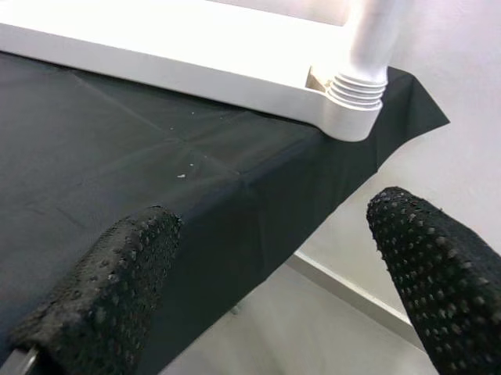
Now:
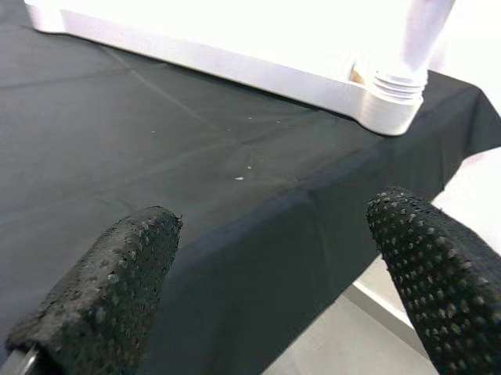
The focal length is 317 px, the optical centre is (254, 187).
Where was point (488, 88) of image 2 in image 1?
[421, 77]
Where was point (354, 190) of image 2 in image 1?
[295, 179]
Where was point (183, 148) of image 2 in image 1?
[125, 149]
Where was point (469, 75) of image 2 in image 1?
[403, 65]
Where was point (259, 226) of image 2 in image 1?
[202, 219]
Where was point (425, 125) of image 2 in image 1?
hidden
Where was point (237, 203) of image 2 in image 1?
[180, 199]
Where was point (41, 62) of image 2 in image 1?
out of view
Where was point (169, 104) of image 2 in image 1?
[111, 107]
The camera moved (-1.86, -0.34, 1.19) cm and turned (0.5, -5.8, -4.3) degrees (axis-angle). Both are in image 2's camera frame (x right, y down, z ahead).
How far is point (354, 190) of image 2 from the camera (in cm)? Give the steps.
In image 1: (295, 179)
Lens distortion: small
Without the rotation = (295, 179) rotated by (-0.5, 5.8, 4.3) degrees = (329, 186)
Parallax in x = 329 - 354 = -25 px
Pixels from centre = 329 - 254 = 75 px
Depth = (focal length · move right - pixels from centre · move ahead) / parallax = (317 · (-1.86) - 75 · 1.19) / (-25) = (-589.62 - 89.25) / (-25) = -678.87 / (-25) = 27.2 cm
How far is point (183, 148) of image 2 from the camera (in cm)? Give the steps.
In image 1: (125, 149)
Lens distortion: small
Without the rotation = (125, 149) rotated by (-0.5, 5.8, 4.3) degrees = (164, 145)
Parallax in x = 164 - 183 = -19 px
Pixels from centre = 164 - 254 = -90 px
Depth = (focal length · move right - pixels from centre · move ahead) / parallax = (317 · (-1.86) - (-90) · 1.19) / (-19) = (-589.62 - (-107.1)) / (-19) = -482.52 / (-19) = 25.4 cm
